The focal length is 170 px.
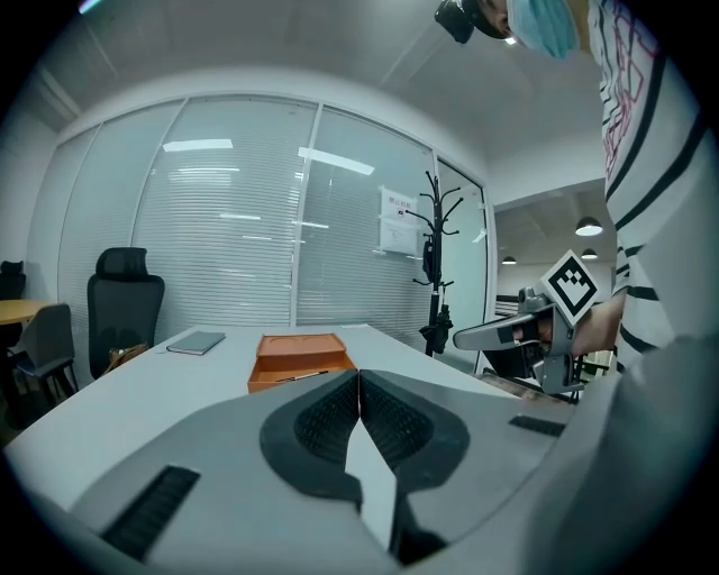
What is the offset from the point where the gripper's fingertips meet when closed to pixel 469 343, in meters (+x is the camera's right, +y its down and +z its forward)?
(0.142, 0.022, 0.089)

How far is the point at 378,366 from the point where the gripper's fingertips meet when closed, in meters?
0.463

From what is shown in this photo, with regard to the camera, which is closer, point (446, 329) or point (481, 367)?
point (446, 329)

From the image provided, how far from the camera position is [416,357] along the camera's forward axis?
0.586 metres

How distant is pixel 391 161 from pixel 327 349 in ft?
4.773

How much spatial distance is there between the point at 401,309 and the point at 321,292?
61.3 cm

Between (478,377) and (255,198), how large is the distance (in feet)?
8.957

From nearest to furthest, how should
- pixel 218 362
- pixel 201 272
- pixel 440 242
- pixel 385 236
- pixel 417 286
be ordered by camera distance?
1. pixel 218 362
2. pixel 201 272
3. pixel 440 242
4. pixel 385 236
5. pixel 417 286

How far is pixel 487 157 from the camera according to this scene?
183.3 cm

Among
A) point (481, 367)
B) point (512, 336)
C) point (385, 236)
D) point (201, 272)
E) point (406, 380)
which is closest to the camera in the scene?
point (406, 380)

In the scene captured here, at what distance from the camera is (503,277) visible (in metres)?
2.943

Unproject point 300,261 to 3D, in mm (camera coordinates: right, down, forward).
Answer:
(-340, -155, 968)

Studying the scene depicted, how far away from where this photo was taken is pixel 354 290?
1.104m

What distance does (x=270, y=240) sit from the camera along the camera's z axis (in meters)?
0.886

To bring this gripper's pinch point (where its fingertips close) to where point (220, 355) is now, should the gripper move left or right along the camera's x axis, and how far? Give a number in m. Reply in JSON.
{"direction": "left", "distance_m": 0.481}

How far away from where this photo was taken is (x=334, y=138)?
1002 mm

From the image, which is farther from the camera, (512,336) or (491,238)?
(491,238)

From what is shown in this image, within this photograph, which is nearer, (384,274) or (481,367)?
(384,274)

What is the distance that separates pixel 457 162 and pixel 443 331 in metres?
1.940

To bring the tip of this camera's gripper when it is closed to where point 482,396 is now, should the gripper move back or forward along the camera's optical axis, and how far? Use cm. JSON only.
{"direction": "back", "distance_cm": 5.4}

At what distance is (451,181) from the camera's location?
61.65 inches

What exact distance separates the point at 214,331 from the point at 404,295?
1.229 m

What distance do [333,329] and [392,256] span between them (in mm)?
662

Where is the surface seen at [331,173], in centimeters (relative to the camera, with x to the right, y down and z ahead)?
(-17.6, -76.9, 101.3)

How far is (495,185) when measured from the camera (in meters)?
1.759

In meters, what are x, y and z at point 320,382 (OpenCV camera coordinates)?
(-0.022, 0.057, 0.092)

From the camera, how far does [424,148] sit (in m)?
1.327
